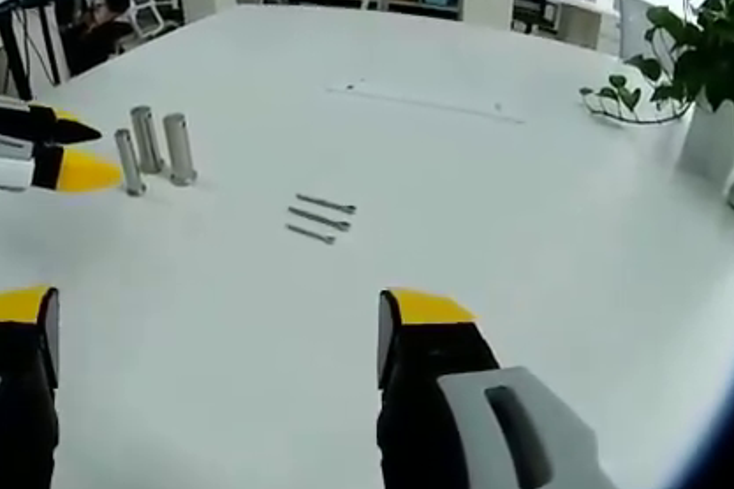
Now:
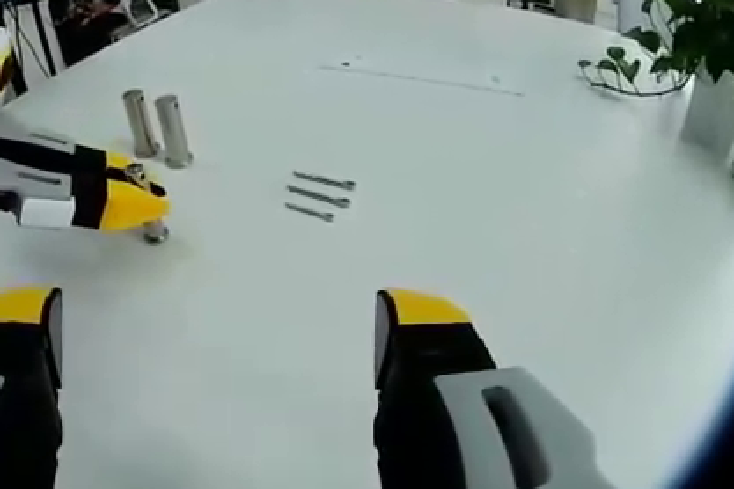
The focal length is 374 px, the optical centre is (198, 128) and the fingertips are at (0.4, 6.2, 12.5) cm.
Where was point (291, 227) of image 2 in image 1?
[293, 249]
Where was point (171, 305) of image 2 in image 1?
[172, 316]
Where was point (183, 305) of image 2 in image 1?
[185, 317]
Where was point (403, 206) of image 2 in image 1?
[403, 230]
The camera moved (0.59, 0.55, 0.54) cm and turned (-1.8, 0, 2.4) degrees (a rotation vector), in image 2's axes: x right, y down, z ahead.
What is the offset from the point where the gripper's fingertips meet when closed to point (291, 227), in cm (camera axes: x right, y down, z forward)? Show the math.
In image 1: (293, 249)
Lens distortion: small
Corrected for the turn = (293, 249) rotated by (1.8, 0, -2.4) degrees = (297, 232)
Disparity in x = 297 - 291 = 6 px, too small to triangulate
Estimated depth ≈ 25.2 cm
Right of the camera ≈ 6.6 cm
Down from the camera ≈ 7.0 cm
Offset = (right, down, depth) - fingertips = (6.6, 7.0, 25.2) - (0.4, 6.2, 12.5) = (6.2, 0.8, 12.7) cm
If I closed now, would that point be between the fingertips? no
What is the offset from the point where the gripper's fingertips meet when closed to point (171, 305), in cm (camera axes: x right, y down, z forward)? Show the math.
In image 1: (172, 316)
Lens distortion: too large to triangulate
Estimated depth ≈ 21.1 cm
Right of the camera ≈ -1.7 cm
Down from the camera ≈ 10.8 cm
Offset = (right, down, depth) - fingertips = (-1.7, 10.8, 21.1) - (0.4, 6.2, 12.5) = (-2.1, 4.6, 8.6) cm
If I closed now, would that point be between the fingertips? no
